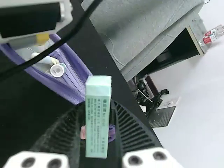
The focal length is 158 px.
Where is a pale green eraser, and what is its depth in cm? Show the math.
Pixel: (98, 115)
Edges: (85, 116), (109, 117)
Size in the image = √((109 − 85)² + (117 − 116)²) = 24 px
True size ≈ 1.8 cm
Depth = focal length × true size / size in the image = 158 × 1.8 / 24 = 11.9 cm
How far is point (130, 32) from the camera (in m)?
0.573
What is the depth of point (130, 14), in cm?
51.5
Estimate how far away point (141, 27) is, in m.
0.550
